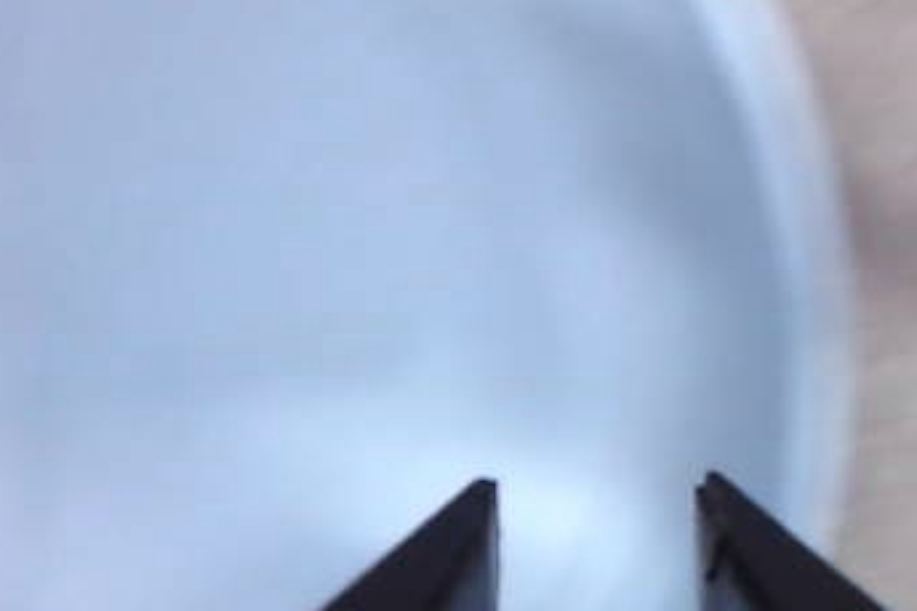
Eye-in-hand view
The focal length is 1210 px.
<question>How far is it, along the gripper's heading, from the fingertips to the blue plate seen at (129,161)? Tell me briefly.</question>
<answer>Around 4.6 centimetres forward.</answer>
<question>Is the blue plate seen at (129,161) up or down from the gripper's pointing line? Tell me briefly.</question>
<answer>Move the gripper up.</answer>
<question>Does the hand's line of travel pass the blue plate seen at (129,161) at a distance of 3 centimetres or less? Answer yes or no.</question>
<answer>no</answer>
